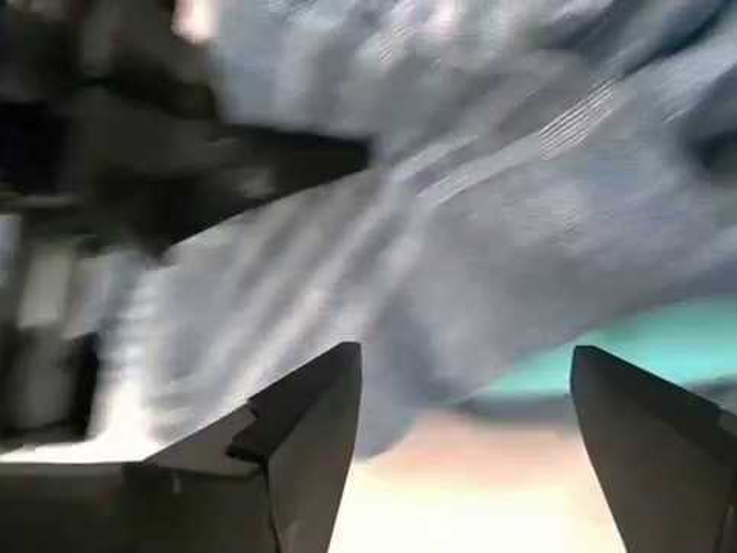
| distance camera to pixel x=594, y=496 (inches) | 8.1 |
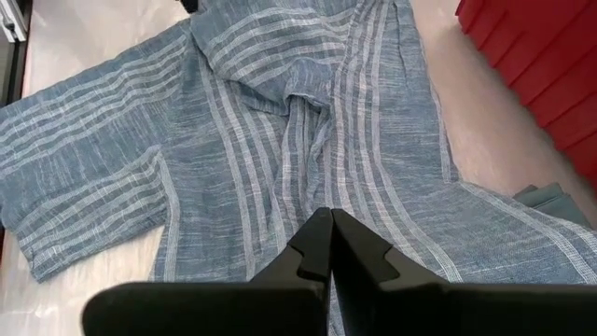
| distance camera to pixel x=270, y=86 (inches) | 13.5 |
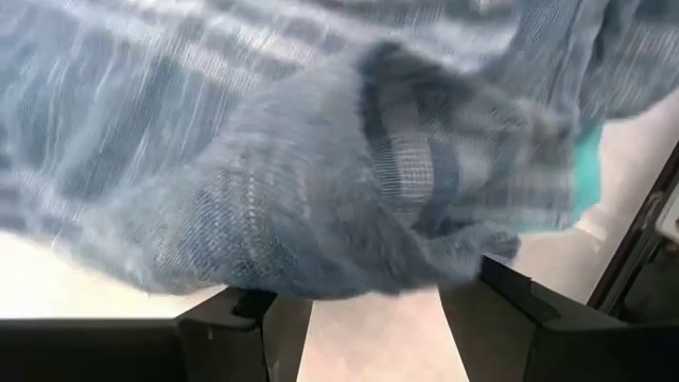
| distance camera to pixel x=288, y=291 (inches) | 2.9 |
